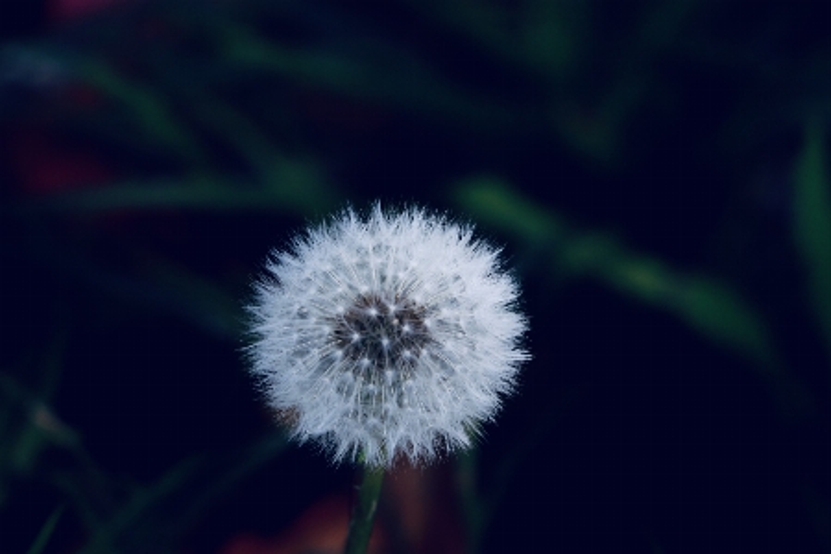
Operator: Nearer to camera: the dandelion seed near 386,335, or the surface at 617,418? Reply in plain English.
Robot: The closer one is the dandelion seed near 386,335.
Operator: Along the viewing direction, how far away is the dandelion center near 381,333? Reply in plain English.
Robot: I'd estimate 0.188 m.
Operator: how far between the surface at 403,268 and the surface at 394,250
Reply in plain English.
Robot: 0.004 m or so.
